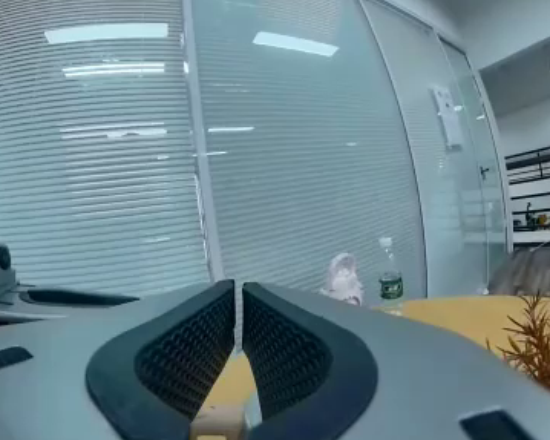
Operator: What is the distance between the camera and the surface at (198, 221) (centimetres)?
Robot: approx. 69.3 centimetres
Operator: What's the depth to the surface at (365, 255) (centimetres)?
Robot: approx. 100.4 centimetres
Operator: How far does the surface at (198, 221) sit from the surface at (428, 8) (centimetres)?
Robot: approx. 278.6 centimetres
Operator: How far does the camera sit from the surface at (40, 77) (centimetres)?
Robot: approx. 42.1 centimetres
Operator: I want to know how far the surface at (428, 8) is from the camera. Report lengths in centimetres.
Robot: approx. 149.9 centimetres
Operator: Tell me the distance between the camera and the surface at (297, 52). Report lengths in centimetres.
Robot: approx. 83.1 centimetres
